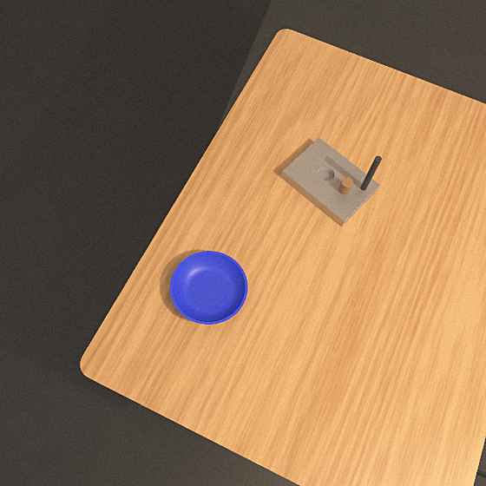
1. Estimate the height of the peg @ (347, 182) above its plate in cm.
2cm
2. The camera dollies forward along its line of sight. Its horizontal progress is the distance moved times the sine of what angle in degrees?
24 degrees
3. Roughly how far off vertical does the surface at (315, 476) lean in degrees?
90 degrees
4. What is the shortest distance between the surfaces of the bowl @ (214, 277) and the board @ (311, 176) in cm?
14cm
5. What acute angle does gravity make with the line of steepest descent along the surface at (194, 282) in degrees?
88 degrees
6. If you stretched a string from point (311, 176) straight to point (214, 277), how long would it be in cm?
19cm
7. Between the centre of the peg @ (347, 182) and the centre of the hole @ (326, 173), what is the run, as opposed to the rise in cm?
3cm
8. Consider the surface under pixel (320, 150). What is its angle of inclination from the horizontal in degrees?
0 degrees
